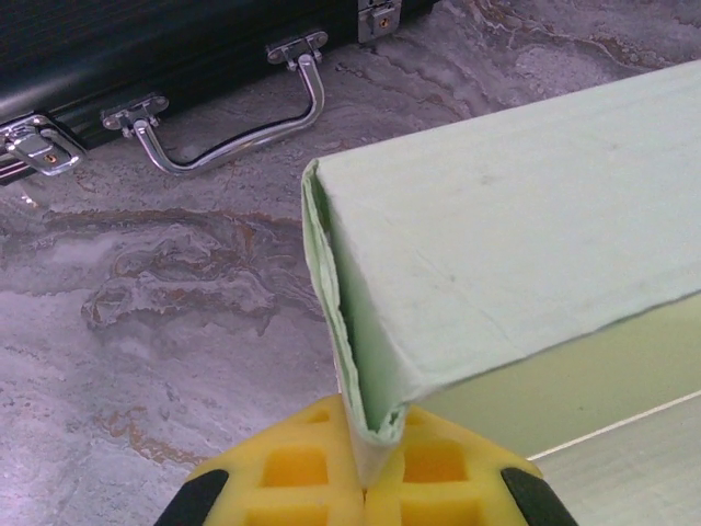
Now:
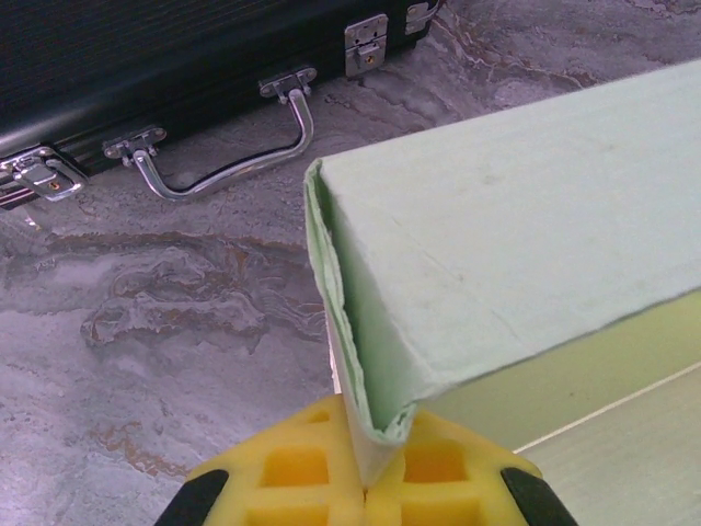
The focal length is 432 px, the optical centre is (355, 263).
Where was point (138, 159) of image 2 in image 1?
[139, 130]
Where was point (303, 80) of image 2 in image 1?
[314, 45]
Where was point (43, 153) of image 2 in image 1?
[37, 122]
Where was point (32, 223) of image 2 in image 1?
[28, 200]
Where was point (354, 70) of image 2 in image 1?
[367, 35]
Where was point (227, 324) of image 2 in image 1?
[235, 305]
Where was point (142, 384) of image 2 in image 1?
[147, 367]
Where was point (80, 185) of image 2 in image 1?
[78, 158]
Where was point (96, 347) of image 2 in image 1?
[98, 330]
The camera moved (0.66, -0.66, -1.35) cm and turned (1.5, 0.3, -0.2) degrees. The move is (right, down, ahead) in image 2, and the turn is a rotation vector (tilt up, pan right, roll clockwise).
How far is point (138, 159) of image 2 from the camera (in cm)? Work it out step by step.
Same point in image 1: (139, 130)
Lens distortion: small
With the camera's turn undone = (139, 130) rotated by (-1.5, -0.3, 0.2) degrees = (138, 141)
Shift in y = 141 − 159 = -18 px
Pixels from centre = 141 − 263 = -122 px
Depth = (focal length × move down − pixels from centre × move ahead) / shift = (432 × (-0.66) − (-122) × (-1.35)) / (-18) = (-285.12 − 164.7) / (-18) = -449.82 / (-18) = 25.0 cm
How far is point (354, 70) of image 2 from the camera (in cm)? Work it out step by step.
Same point in image 1: (367, 35)
Lens distortion: small
With the camera's turn undone = (367, 35) rotated by (-1.5, -0.3, 0.2) degrees = (365, 49)
Shift in y = 49 − 70 = -21 px
Pixels from centre = 49 − 263 = -214 px
Depth = (focal length × move down − pixels from centre × move ahead) / shift = (432 × (-0.66) − (-214) × (-1.35)) / (-21) = (-285.12 − 288.9) / (-21) = -574.02 / (-21) = 27.3 cm
